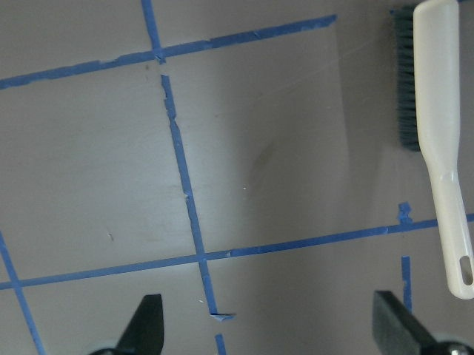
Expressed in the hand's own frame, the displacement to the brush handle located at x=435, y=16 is 15.4 centimeters to the right, 18.1 centimeters up and 14.7 centimeters forward.
